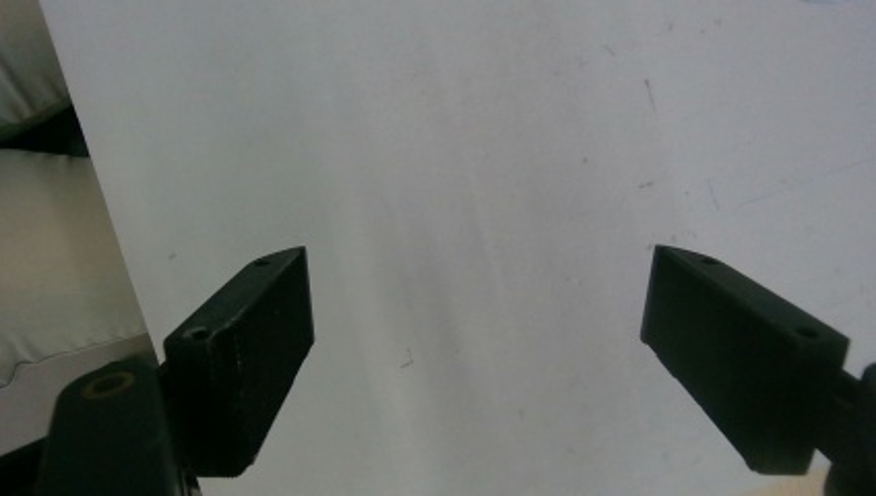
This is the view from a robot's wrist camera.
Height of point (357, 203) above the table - 0.0 cm
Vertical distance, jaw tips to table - 8.0 cm
